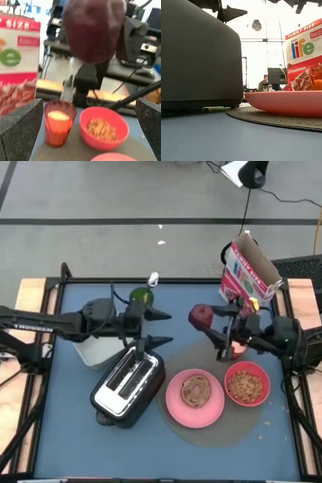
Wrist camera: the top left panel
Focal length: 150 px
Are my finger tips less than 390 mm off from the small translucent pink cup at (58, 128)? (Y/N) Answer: Y
